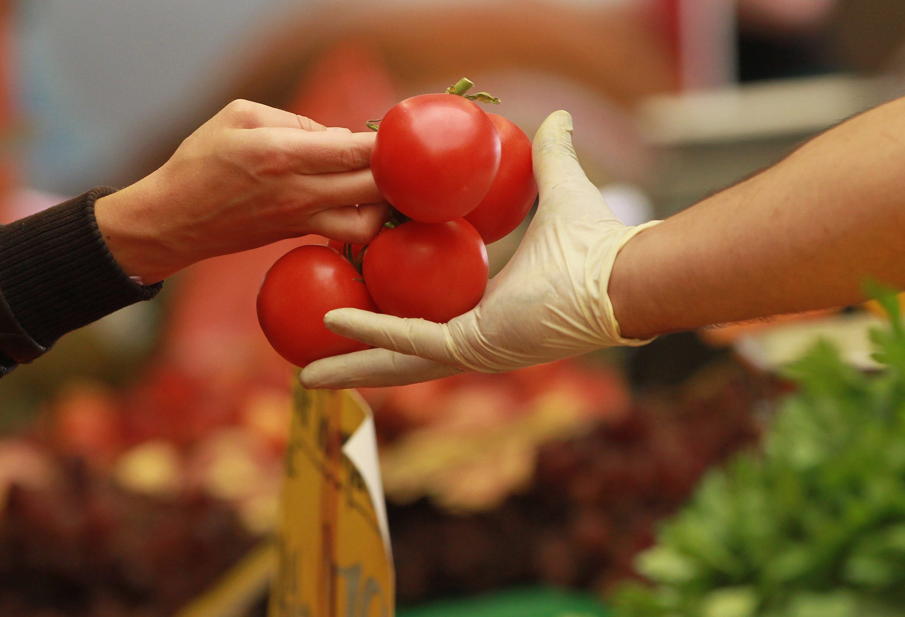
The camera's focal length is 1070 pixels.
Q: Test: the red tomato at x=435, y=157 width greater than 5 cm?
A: Yes
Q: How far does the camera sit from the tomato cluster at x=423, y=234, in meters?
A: 0.563
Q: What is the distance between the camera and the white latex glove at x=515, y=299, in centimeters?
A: 58.9
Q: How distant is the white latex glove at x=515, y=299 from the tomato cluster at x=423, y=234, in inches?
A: 2.6
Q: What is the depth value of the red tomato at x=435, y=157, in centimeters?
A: 52.0
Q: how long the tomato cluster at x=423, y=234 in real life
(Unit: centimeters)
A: 17.1
